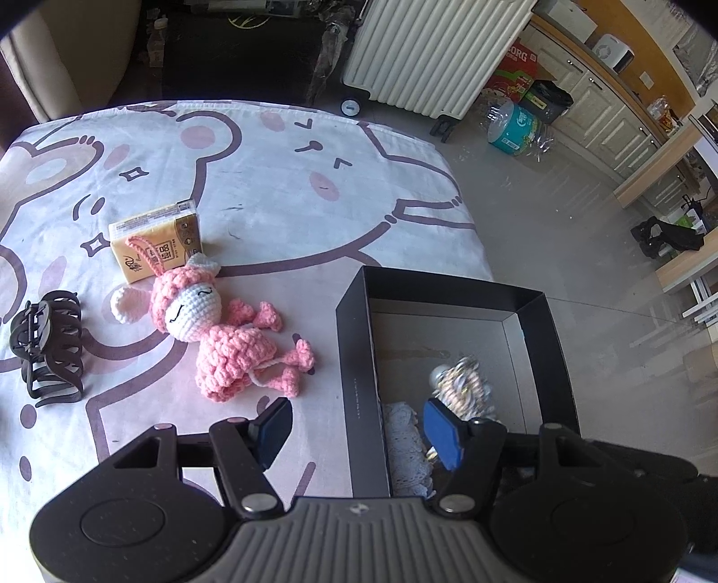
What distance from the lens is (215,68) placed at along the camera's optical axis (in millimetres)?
506

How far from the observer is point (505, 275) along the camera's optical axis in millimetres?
671

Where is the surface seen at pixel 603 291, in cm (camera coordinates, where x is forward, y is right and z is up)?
(83.1, 76.1, 11.4)

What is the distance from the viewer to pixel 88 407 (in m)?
0.19

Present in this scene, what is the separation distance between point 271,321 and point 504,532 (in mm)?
227

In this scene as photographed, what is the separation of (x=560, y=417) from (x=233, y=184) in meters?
0.41

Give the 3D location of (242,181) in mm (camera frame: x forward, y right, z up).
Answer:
(323, -124, 159)

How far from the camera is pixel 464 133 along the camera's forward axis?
2.934 ft

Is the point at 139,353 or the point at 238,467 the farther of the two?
the point at 139,353

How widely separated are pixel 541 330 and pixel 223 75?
75.9 centimetres

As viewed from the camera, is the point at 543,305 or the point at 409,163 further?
the point at 409,163

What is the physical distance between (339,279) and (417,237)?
0.12 metres

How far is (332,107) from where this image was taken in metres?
0.71

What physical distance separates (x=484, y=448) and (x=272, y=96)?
808mm

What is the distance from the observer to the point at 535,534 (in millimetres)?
47

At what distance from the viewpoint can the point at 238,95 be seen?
58.3 cm

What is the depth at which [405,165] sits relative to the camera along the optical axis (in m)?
0.42

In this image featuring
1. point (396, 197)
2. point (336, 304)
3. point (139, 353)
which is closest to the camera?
point (139, 353)

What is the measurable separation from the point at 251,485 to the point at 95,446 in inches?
8.47

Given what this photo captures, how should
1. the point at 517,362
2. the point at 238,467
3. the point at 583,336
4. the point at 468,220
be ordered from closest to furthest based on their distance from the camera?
the point at 238,467 → the point at 517,362 → the point at 468,220 → the point at 583,336

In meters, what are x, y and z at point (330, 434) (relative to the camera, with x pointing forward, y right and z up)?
(0.250, -0.021, -0.082)

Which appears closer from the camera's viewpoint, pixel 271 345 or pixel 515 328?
pixel 271 345

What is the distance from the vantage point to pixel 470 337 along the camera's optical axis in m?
0.33
